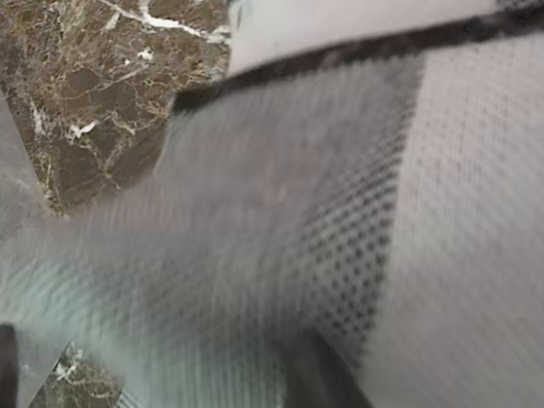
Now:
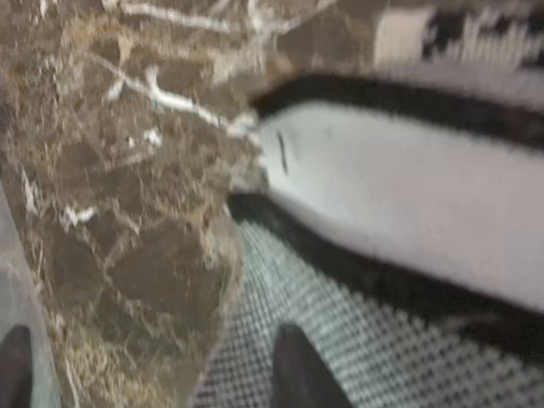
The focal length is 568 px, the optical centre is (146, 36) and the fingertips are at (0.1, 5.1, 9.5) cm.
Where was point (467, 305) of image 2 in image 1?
[342, 47]
